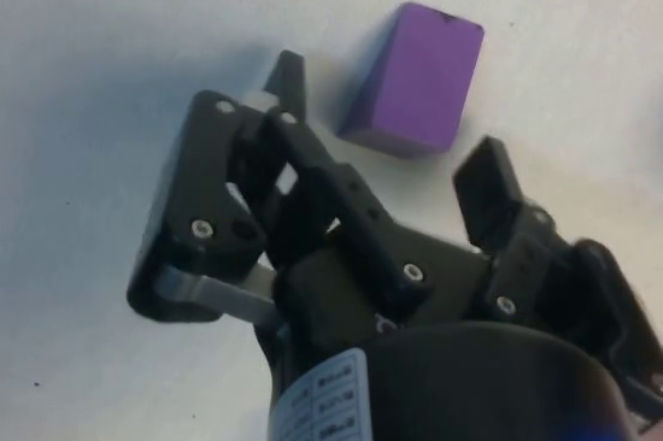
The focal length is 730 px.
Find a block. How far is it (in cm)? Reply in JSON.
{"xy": [412, 80], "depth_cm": 23.6}
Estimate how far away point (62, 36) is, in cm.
25.3
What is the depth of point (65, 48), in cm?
25.6
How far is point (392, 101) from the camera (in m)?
0.235
